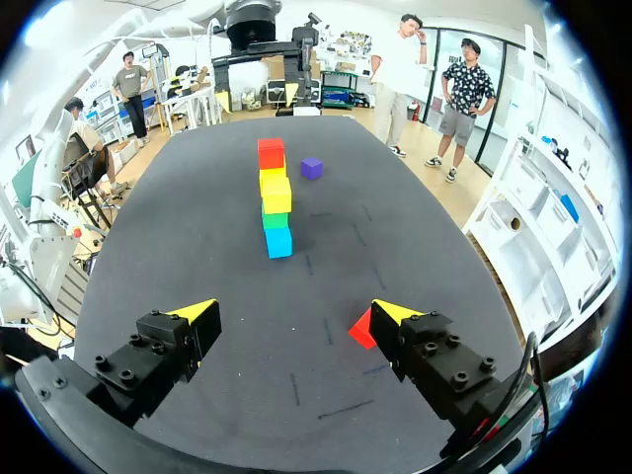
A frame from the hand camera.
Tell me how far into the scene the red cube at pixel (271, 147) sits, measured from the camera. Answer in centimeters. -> Approximately 23.0 centimeters.
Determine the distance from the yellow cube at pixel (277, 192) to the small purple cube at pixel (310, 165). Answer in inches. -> Approximately 7.2 inches.
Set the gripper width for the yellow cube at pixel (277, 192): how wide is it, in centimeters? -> Approximately 3.1 centimeters.
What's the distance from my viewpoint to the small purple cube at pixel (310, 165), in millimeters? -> Approximately 376 millimeters.
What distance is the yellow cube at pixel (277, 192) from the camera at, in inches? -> Approximately 8.6 inches.
